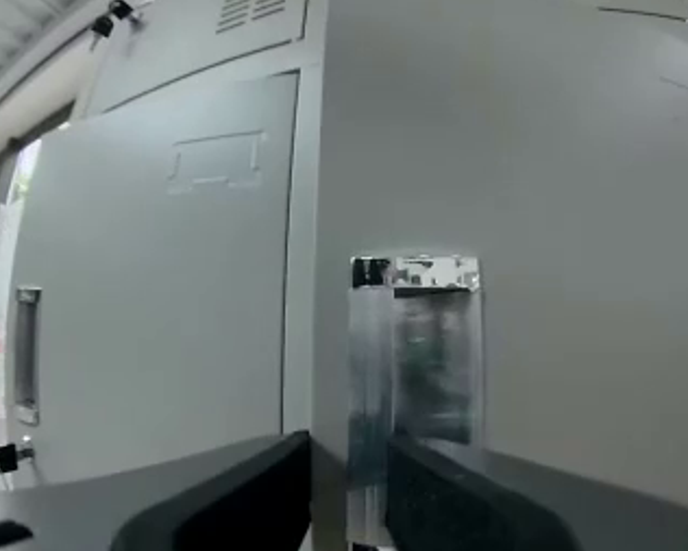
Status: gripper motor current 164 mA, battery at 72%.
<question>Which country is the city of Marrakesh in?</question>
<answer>Marrakesh is in Morocco.</answer>
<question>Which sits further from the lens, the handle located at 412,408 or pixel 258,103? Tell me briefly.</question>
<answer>The farther one is pixel 258,103.</answer>
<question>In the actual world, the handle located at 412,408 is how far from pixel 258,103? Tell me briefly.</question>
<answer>About 0.199 meters.</answer>
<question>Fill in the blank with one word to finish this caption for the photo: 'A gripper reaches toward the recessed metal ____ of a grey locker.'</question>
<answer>Handle</answer>
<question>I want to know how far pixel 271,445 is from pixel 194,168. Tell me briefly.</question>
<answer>Around 0.177 meters.</answer>
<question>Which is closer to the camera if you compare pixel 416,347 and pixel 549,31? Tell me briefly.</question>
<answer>Pixel 416,347 sits closer.</answer>
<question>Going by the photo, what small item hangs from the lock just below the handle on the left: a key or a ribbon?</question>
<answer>Key</answer>
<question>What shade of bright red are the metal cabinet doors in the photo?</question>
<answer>They're grey, not red.</answer>
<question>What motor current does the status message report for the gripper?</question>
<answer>164 mA</answer>
